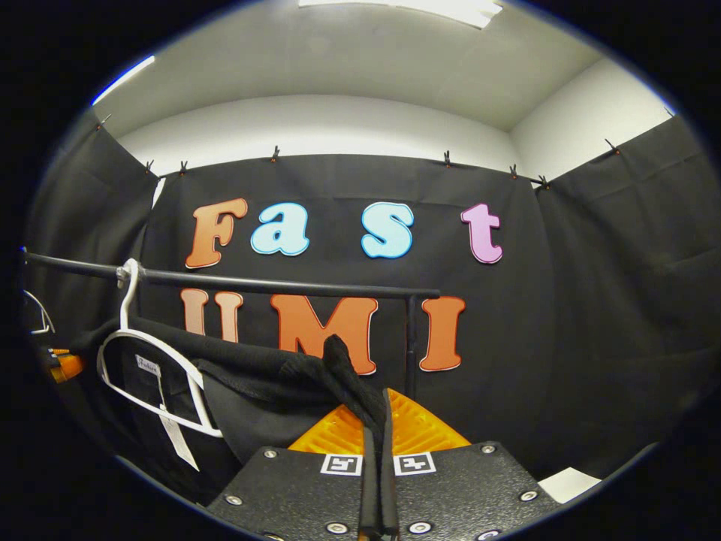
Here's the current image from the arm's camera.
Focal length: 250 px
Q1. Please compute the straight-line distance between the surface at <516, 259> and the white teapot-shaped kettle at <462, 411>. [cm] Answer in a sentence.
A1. There isn't a white teapot-shaped kettle in this view.

